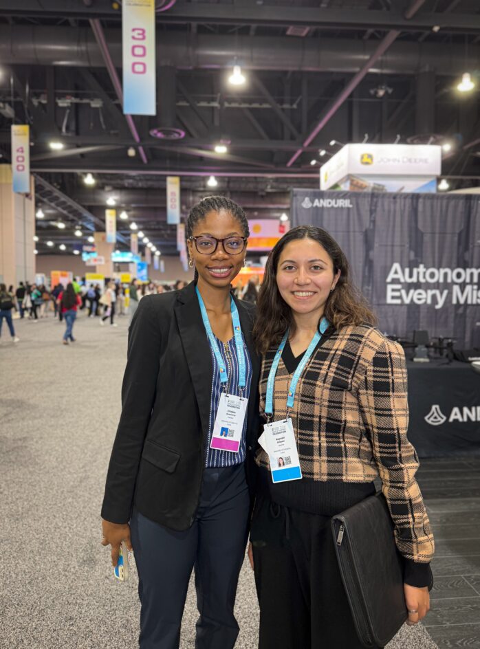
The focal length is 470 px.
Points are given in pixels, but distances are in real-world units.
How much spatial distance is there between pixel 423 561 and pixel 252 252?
2471 centimetres

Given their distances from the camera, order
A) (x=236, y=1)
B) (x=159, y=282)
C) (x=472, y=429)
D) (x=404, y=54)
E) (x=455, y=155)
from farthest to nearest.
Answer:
(x=159, y=282), (x=455, y=155), (x=404, y=54), (x=236, y=1), (x=472, y=429)

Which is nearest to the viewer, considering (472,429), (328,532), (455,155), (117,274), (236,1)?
(328,532)

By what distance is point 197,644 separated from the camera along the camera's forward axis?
1354mm

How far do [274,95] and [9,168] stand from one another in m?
9.15

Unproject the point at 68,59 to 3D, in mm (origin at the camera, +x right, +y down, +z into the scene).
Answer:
(-2906, -4490, 7918)

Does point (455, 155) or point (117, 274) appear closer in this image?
point (455, 155)

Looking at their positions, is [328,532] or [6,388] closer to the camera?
[328,532]

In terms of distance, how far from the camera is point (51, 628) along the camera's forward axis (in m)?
1.85

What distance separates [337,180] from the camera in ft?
18.6

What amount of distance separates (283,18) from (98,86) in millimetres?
4517

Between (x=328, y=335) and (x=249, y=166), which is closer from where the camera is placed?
(x=328, y=335)

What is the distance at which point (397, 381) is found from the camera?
109 centimetres

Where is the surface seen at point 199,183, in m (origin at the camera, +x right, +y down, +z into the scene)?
(-1.55, -5.45, 18.02)

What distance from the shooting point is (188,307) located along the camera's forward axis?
123 cm

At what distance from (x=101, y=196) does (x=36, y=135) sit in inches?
344

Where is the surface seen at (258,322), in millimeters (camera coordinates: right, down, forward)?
(50, -5, 1294)

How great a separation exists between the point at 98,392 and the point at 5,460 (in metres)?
2.27

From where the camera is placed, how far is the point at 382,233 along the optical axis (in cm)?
436

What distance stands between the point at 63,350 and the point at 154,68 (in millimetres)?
6062

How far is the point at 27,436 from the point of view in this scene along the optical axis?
4168 mm

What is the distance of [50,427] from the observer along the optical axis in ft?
14.5

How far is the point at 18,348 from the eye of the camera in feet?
31.9
